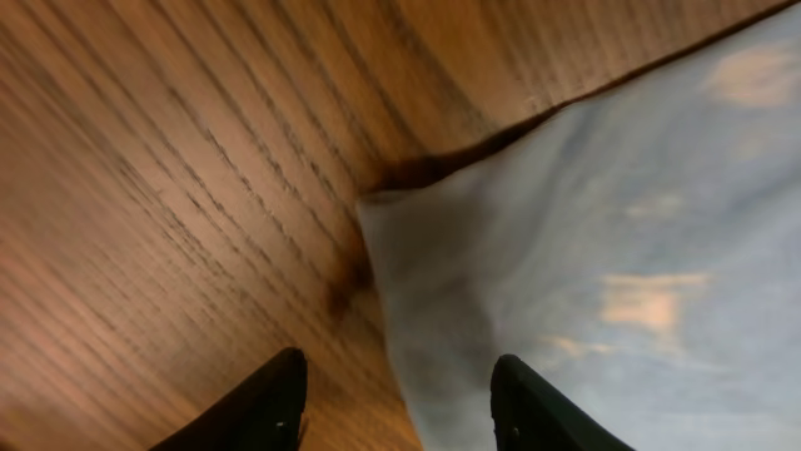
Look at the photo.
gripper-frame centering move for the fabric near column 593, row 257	0.048 m to the right and 0.022 m up
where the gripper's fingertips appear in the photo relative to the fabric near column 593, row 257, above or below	below
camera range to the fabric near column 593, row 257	0.099 m
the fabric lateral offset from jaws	0.048 m to the right
